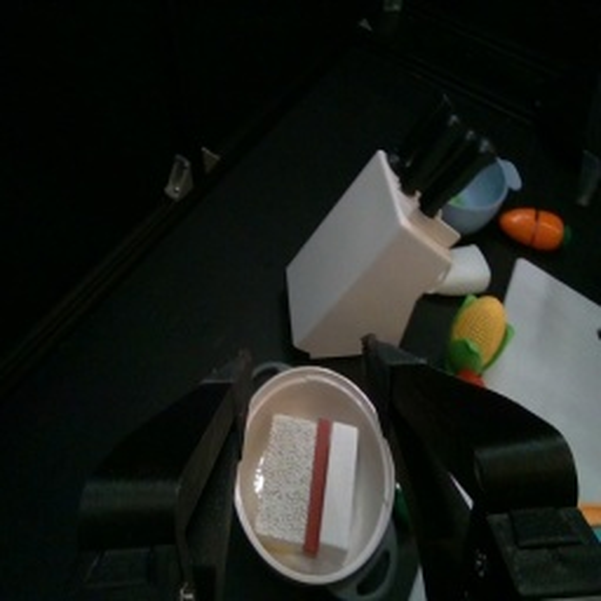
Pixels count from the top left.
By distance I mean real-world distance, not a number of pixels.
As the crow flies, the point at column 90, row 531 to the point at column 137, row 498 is 9mm.
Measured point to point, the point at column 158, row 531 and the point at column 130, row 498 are 7mm apart.
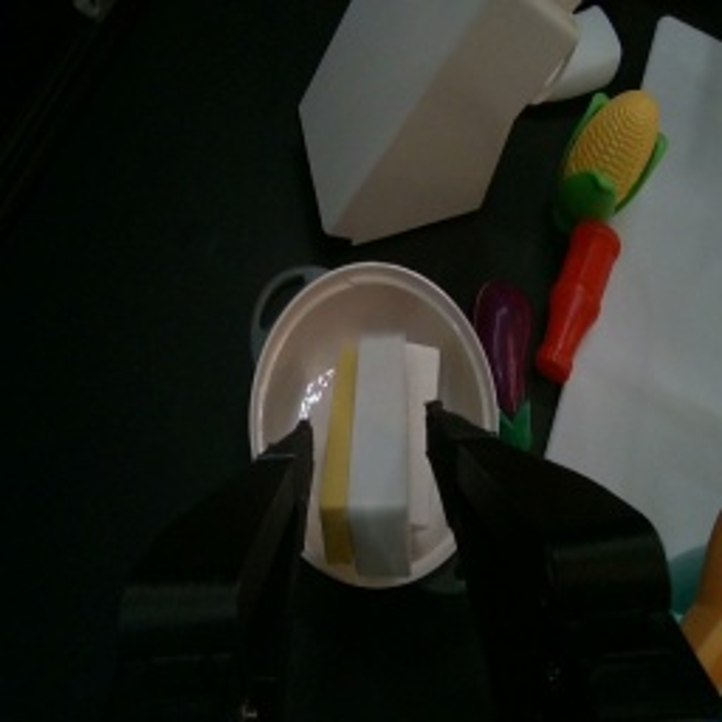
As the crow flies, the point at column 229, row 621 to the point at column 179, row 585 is 10mm.
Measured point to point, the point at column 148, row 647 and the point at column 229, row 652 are 13mm apart.
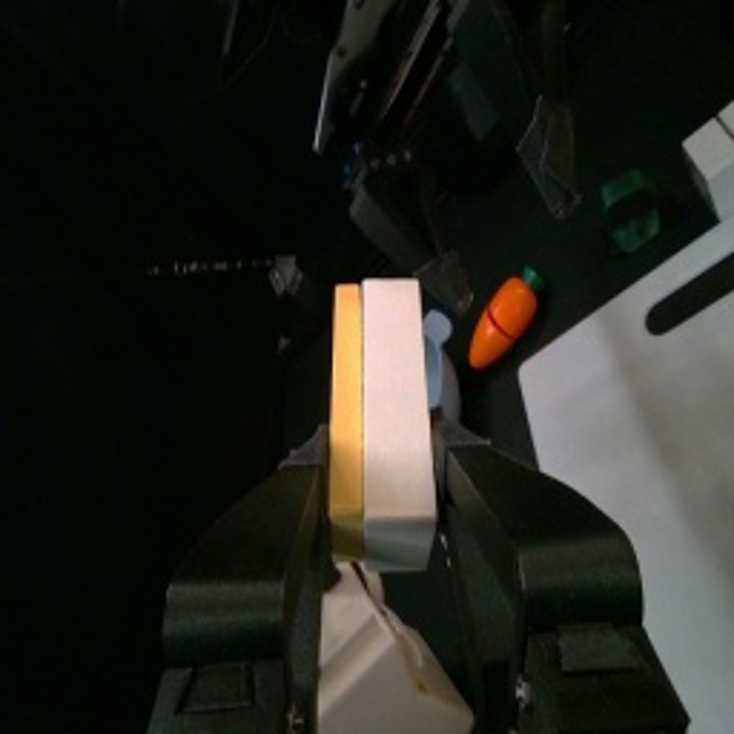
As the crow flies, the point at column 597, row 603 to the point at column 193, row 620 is 64mm.
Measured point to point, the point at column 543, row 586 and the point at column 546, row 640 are 6mm apart.
